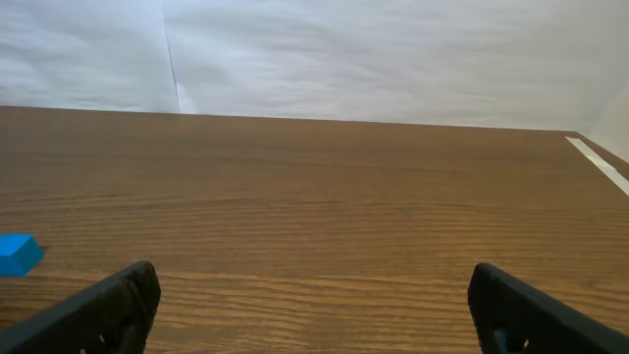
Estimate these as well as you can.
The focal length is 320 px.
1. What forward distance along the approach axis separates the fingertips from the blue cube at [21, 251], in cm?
14.6
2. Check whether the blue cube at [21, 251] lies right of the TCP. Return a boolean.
false
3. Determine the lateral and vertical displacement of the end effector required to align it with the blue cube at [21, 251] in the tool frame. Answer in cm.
left by 26.8 / down by 12.0
